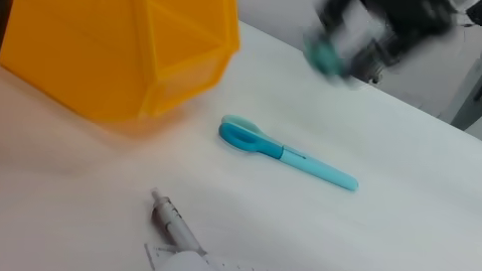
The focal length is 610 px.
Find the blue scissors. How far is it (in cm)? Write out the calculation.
Location: (236, 131)
Edges: (221, 123), (340, 187)
Size in the image = √((340 − 221)² + (187 − 123)²) = 135 px
Actual size ≈ 10.8 cm
Distance = focal length × actual size ÷ size in the image = 610 × 10.8 ÷ 135 = 48.8 cm
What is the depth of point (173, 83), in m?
0.408
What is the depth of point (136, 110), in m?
0.394
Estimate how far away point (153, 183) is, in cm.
38.8
